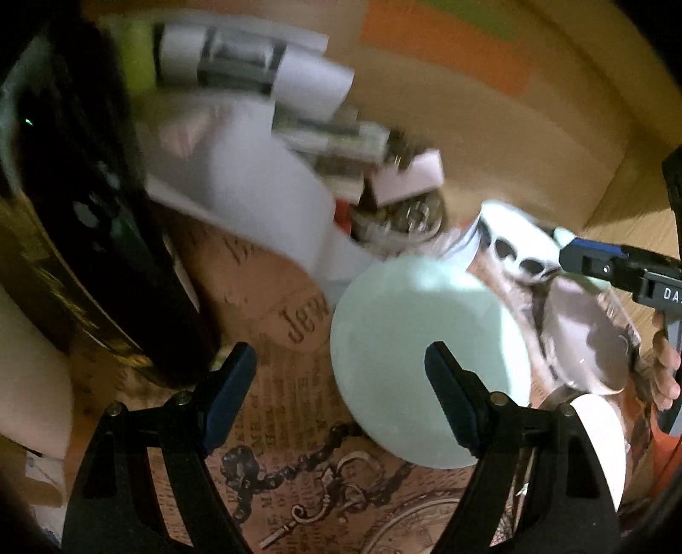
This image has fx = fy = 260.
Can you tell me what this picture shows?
A dark two-fingered gripper reaches over a brown surface printed with old-style text and a chain, with a pale green round dish, a dark glossy bottle, white cups and assorted clutter around it, and a hand holding another device at the right.

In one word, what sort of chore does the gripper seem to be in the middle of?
Tidying

need distance the surface at [465, 481] to the vintage newsprint-patterned cloth at [299, 426]
Give it in cm. A rough figure will do.
13 cm.

The surface at [382, 470] is how far from the camera? Give it in cm. A rough figure will do.
13 cm.

How far away does the vintage newsprint-patterned cloth at [299, 426] sit from the point where this was shot? Give it in cm. A rough figure will do.
14 cm.

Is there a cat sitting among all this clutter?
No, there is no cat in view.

